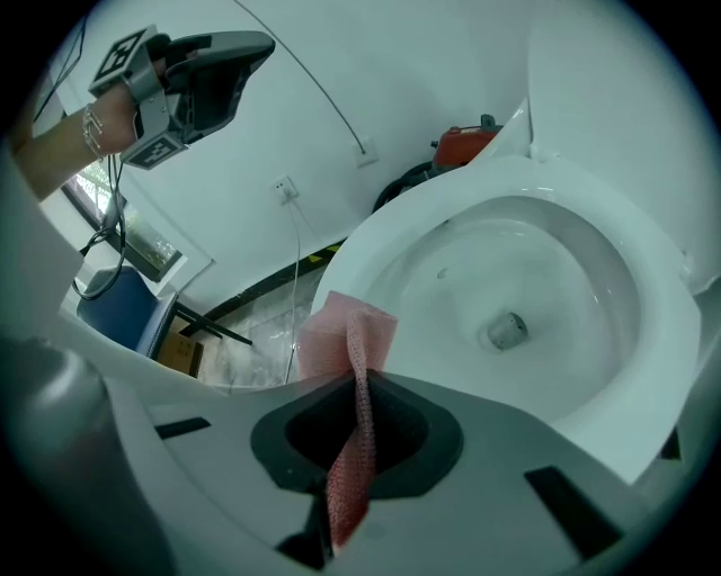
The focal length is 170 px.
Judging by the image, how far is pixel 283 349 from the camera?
2.202 feet

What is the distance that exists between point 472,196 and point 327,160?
0.584m

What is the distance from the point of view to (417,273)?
0.259 meters

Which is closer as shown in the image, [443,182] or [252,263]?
[443,182]

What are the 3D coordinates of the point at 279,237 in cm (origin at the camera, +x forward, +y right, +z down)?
(72.0, -37.3, -23.2)

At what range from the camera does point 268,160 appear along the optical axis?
489 mm

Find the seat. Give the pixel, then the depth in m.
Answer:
[383,243], 0.169 m

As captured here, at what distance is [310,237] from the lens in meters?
0.755

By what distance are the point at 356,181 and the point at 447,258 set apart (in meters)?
0.550

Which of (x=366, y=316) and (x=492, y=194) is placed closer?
(x=366, y=316)

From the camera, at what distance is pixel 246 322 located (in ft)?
2.752

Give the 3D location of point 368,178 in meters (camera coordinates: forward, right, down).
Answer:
(0.621, 0.030, -0.448)

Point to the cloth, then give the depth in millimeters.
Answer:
(352, 332), 110 millimeters

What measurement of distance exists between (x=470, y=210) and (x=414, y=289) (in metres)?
0.154

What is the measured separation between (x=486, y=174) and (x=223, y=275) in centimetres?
109.0

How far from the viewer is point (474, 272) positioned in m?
0.252

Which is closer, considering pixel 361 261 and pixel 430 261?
pixel 361 261

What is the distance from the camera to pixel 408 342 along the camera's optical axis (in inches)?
8.78

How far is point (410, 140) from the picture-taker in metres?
0.533
